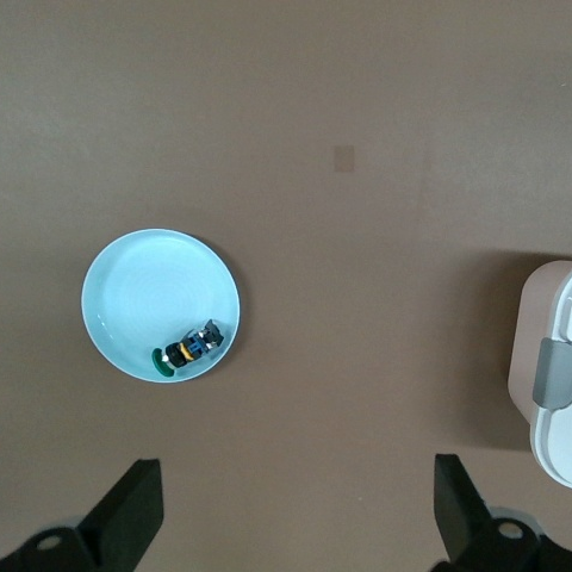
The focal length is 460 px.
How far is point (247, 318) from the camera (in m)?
0.56
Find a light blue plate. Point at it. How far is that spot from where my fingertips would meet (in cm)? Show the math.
Where the fingertips would meet: at (301, 465), depth ≈ 16.4 cm
Light blue plate: at (155, 285), depth ≈ 55.2 cm
Ahead = object depth - fingertip depth = 55.2 - 16.4 = 38.8 cm
Right of the fingertips ≈ -19.9 cm
Down from the fingertips ≈ -6.9 cm
Total distance = sqrt(ahead^2 + right^2 + down^2) = sqrt(38.8^2 + (-19.9)^2 + (-6.9)^2) = 44.1 cm
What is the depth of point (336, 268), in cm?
55.4
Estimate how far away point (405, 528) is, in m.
0.62
